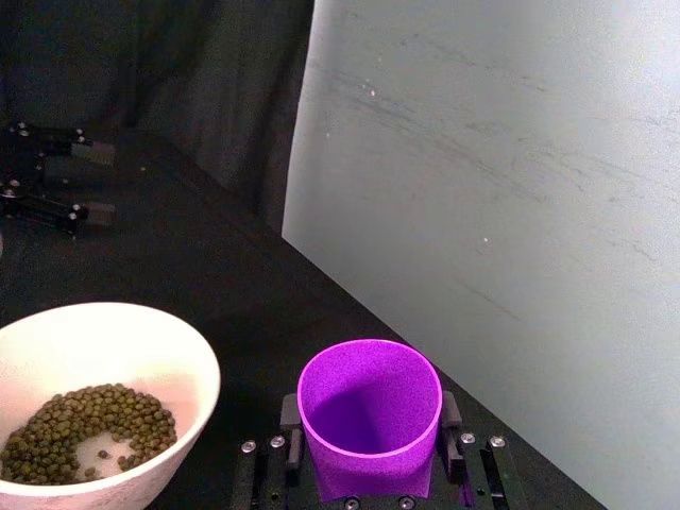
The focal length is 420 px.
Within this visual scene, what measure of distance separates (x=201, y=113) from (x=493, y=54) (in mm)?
558

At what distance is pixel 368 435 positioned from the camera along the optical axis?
0.174 metres

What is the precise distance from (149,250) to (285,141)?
43.4cm

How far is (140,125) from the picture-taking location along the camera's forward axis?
802 mm

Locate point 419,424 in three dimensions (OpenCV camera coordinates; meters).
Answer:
(0.031, 0.065, 0.161)

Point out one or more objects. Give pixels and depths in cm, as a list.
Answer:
- cup (369, 425): 17.2 cm

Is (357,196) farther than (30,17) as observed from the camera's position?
Yes

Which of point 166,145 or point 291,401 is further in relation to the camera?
point 166,145

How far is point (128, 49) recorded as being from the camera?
0.723 metres

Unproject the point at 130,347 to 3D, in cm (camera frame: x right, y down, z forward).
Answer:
(-14.6, 6.4, 28.9)

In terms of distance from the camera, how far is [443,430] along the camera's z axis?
0.470 ft

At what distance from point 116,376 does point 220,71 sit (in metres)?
0.696

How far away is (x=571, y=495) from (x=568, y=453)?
1.189 ft

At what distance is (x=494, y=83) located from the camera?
62.8 centimetres

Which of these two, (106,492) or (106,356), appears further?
(106,356)

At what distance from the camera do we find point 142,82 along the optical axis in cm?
76.6

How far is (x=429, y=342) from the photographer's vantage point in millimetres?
797

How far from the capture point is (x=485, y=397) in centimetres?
73.5
